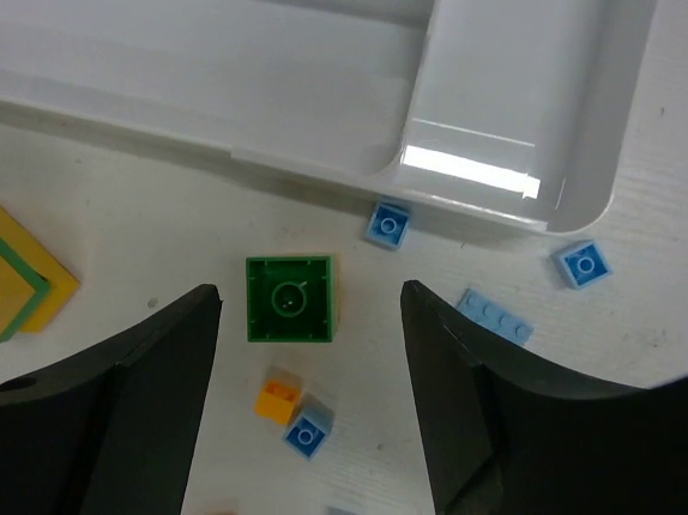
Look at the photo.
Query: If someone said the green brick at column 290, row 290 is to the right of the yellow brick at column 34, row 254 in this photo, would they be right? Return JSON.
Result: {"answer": "yes"}
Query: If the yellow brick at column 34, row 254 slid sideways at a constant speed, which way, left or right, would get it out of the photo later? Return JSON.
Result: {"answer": "right"}
